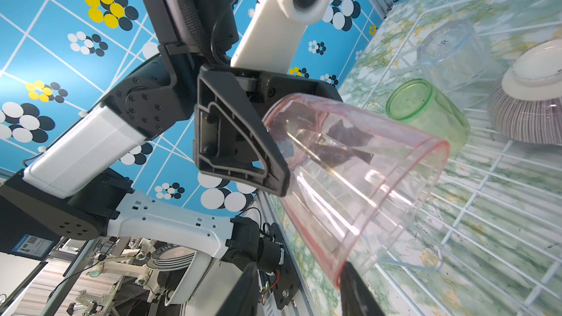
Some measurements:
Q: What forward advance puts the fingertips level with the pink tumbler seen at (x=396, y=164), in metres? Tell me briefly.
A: Roughly 0.005 m ahead of the tips.
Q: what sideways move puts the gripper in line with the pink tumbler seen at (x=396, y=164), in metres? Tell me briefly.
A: 0.037 m right or so.
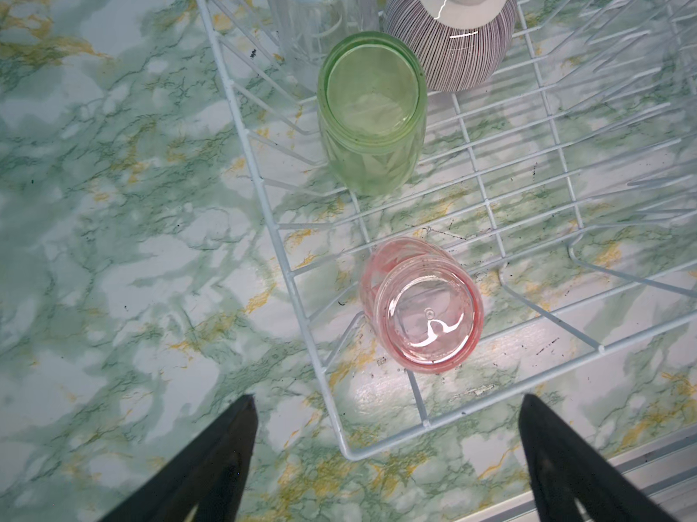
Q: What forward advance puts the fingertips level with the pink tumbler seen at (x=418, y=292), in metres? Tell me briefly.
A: Roughly 0.074 m ahead of the tips.
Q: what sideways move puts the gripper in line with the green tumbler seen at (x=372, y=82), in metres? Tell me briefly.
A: 0.006 m left or so.
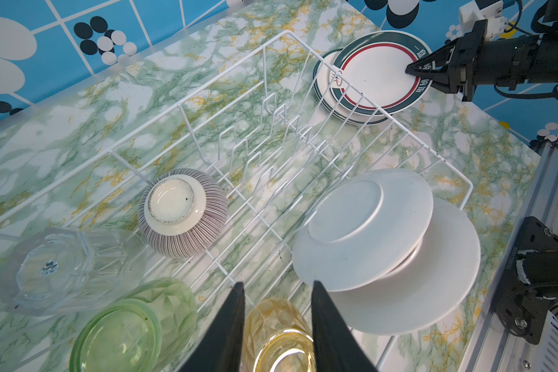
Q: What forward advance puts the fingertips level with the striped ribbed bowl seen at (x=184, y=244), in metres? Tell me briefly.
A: Roughly 0.125 m ahead of the tips.
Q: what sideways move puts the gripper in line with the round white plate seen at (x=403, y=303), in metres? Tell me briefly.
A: 0.114 m right or so.
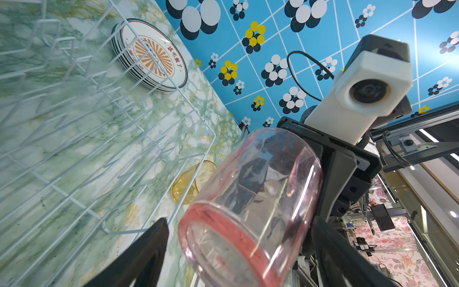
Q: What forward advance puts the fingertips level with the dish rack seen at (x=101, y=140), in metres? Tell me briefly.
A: Roughly 0.189 m ahead of the tips.
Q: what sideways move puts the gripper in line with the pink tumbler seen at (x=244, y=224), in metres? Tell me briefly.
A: 0.003 m right or so.
